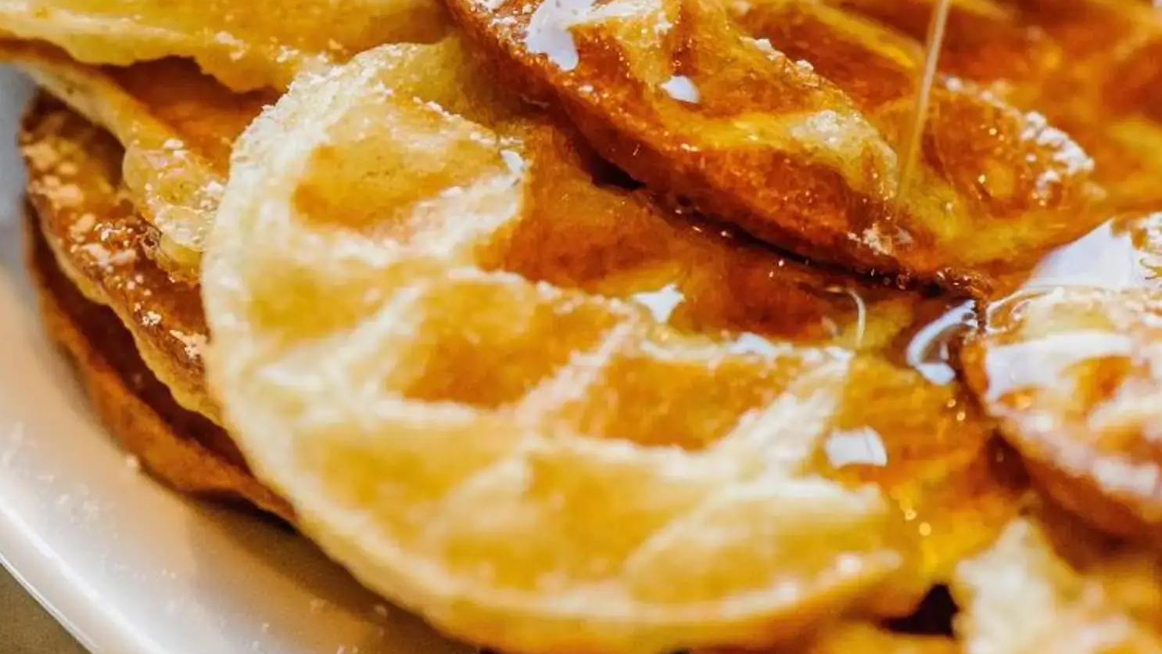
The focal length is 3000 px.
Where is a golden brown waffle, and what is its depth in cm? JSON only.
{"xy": [568, 379], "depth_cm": 20.7}
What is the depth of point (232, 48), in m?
0.230
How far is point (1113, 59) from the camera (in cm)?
24.5
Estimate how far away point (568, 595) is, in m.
0.193
